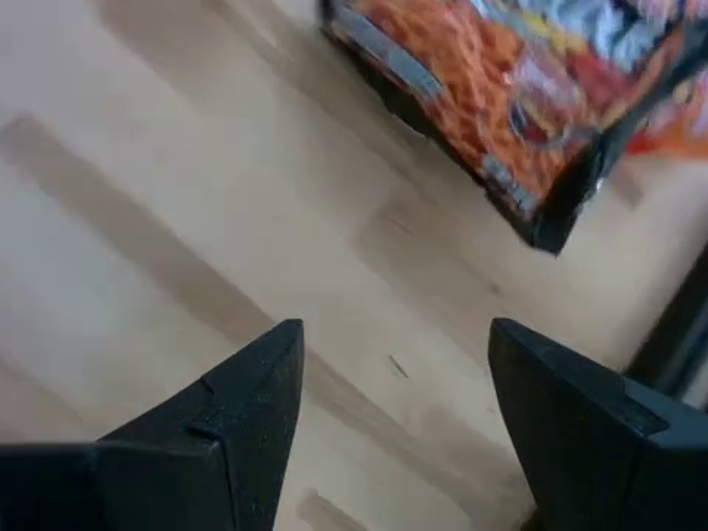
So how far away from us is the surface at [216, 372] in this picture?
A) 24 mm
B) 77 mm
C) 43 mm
B)
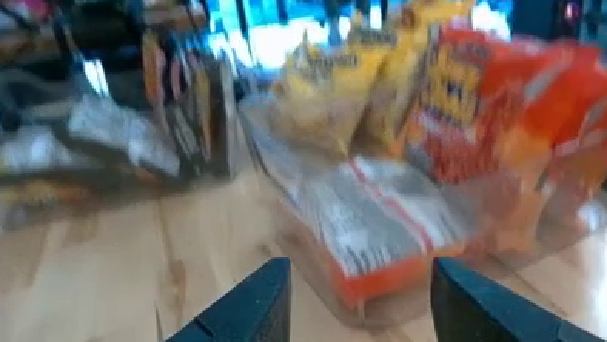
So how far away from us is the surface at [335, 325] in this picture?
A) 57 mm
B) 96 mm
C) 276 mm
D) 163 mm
C)
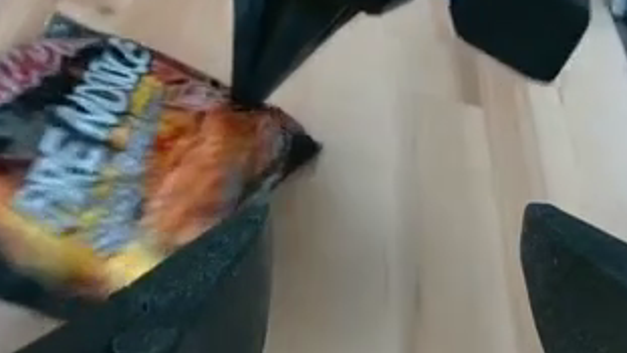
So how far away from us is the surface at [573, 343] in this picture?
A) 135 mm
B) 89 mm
B)
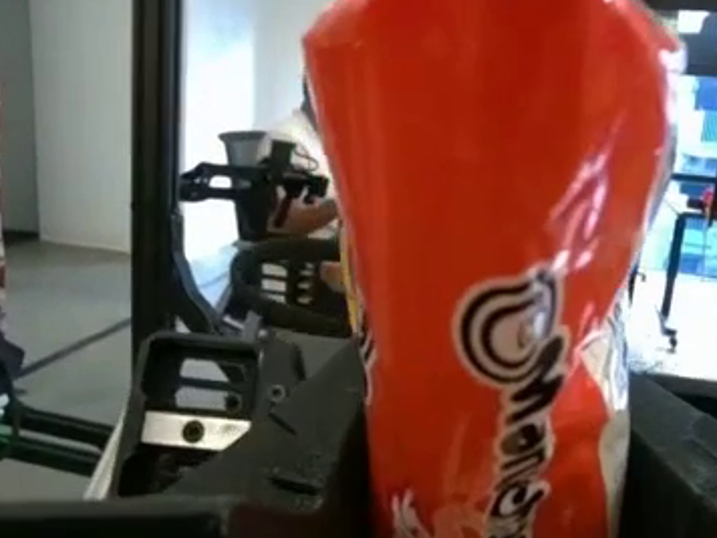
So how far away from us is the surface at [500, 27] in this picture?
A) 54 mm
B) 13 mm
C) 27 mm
A)
